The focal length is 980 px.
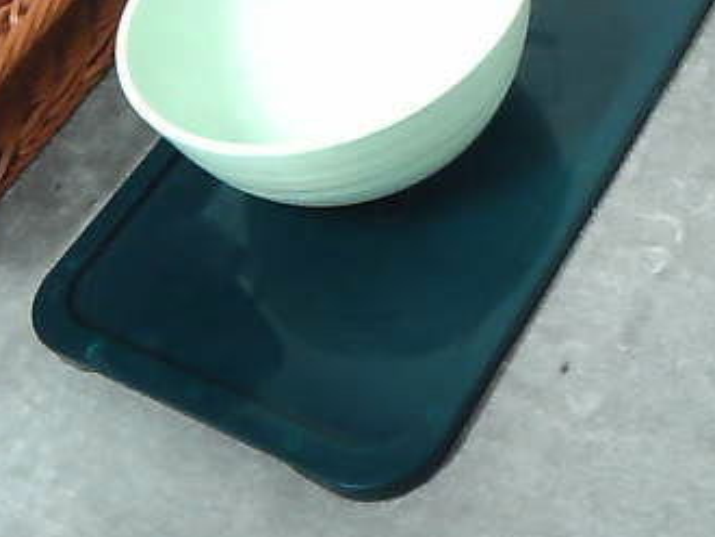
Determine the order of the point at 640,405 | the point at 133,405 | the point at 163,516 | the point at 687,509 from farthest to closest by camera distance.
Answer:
1. the point at 133,405
2. the point at 163,516
3. the point at 640,405
4. the point at 687,509

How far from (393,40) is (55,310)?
5.96 inches

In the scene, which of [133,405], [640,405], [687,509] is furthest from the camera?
[133,405]

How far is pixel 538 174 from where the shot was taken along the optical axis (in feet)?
1.060

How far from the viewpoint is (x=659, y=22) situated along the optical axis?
343 millimetres

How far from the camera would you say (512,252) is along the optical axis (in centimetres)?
30.8

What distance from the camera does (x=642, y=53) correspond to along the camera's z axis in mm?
336

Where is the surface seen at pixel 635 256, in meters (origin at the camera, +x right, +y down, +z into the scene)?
(0.086, -0.004, 0.298)

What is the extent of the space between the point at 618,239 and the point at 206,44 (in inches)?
6.09

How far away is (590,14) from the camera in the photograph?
1.173ft

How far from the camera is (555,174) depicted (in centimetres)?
32.1

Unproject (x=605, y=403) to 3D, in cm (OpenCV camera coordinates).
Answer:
(7.1, 3.8, 27.3)

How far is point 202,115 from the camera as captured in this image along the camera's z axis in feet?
1.093

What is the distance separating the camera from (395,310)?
30.9 cm

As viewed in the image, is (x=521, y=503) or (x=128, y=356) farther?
(x=128, y=356)

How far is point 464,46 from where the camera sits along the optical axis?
1.124 feet

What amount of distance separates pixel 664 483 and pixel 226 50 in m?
0.209

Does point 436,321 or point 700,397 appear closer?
point 700,397

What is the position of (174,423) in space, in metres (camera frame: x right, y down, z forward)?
(-0.058, 0.049, 0.313)

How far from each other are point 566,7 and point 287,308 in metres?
0.153

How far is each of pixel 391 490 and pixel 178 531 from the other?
0.217ft

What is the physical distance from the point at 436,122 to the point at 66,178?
176 millimetres

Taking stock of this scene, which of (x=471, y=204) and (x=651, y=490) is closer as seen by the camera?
(x=651, y=490)
